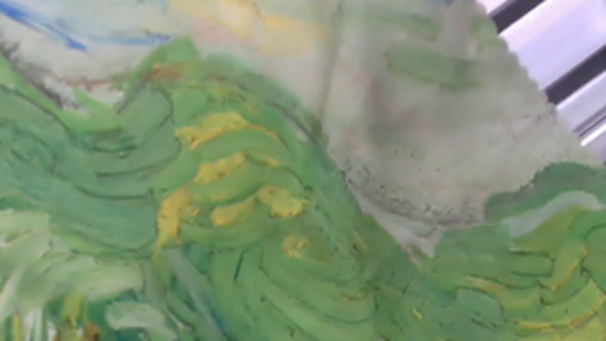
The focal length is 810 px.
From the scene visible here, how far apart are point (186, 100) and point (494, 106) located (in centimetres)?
12.6

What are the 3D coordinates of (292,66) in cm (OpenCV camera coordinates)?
(-0.4, -4.2, 33.5)

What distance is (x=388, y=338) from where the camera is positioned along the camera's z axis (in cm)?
32.0

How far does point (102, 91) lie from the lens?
33.7cm

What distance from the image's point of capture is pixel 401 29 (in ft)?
1.06

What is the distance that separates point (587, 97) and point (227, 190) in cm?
15.5

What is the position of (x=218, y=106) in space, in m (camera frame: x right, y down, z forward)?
(-0.034, -0.026, 0.335)

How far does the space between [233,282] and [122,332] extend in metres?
0.05

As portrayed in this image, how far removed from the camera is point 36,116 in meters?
0.34

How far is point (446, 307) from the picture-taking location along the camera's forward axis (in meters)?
0.32

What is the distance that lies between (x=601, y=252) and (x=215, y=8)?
0.616 feet

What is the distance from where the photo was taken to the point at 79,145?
0.33m

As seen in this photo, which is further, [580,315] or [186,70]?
[186,70]

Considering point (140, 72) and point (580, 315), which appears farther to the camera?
point (140, 72)

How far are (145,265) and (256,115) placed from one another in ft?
0.24

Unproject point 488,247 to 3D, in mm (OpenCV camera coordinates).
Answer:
(76, 31, 325)

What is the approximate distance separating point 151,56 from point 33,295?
105 millimetres

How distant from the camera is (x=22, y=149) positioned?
1.097ft

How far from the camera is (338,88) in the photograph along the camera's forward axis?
0.33m

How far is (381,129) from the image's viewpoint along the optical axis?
0.33 m
